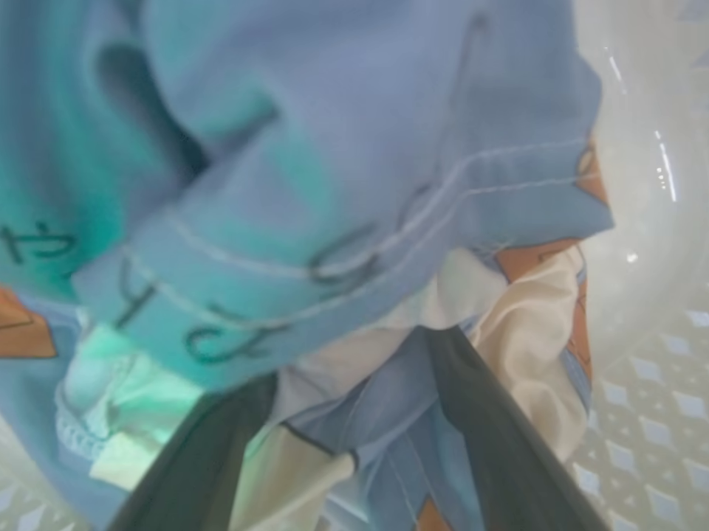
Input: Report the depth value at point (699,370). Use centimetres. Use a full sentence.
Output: Point (699,370) is at a depth of 15.1 cm.
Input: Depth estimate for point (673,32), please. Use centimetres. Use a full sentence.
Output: Seen from the camera, point (673,32) lies at a depth of 11.5 cm.
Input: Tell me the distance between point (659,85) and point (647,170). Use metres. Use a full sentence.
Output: As the crow flies, point (659,85) to point (647,170) is 0.032 m.
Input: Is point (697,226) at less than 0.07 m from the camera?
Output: No
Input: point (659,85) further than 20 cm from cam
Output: No
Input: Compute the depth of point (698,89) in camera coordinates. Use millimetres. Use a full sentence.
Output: Looking through the camera, point (698,89) is about 121 mm away.
